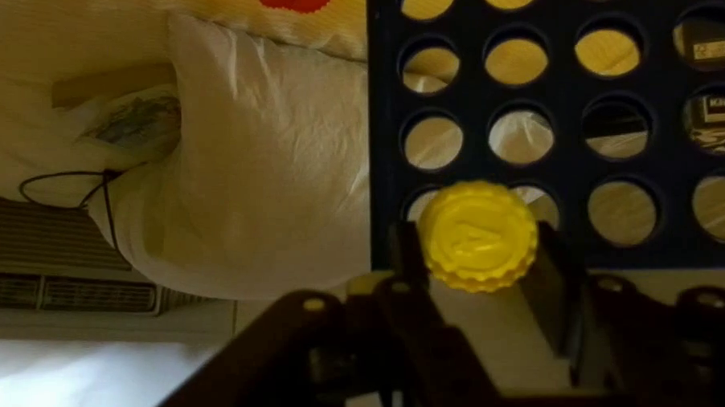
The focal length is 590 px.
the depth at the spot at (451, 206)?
164 mm or so.
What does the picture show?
A gripper is holding a yellow disc up to a dark blue grid with round holes.
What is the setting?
It looks like an indoor space with pale fabric or bags and a slatted panel behind the game board.
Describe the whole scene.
A dark gripper holds a round yellow piece with a ridged edge in front of a dark blue board with rows of round holes. To the left is a pale, crumpled bag or cloth with a thin black cord beside it. A slatted vent-like panel is visible at the lower left.
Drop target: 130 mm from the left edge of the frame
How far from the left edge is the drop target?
130 mm
